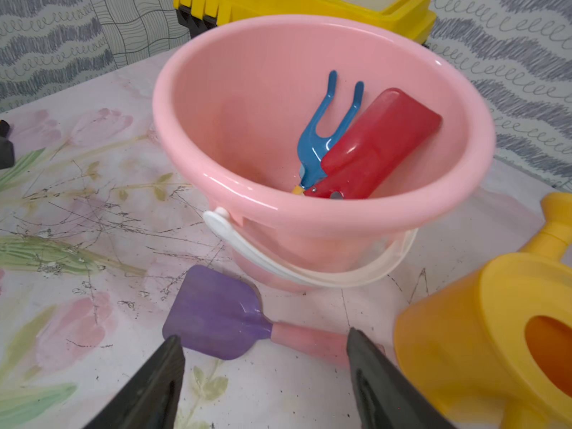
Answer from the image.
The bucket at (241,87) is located 22 cm from the end effector's fingertips.
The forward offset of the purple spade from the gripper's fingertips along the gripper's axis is 11 cm.
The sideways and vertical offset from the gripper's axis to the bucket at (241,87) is 2 cm left and 8 cm up.
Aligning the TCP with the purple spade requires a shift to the left.
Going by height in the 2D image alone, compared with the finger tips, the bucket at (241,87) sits higher.
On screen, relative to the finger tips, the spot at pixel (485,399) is lower.
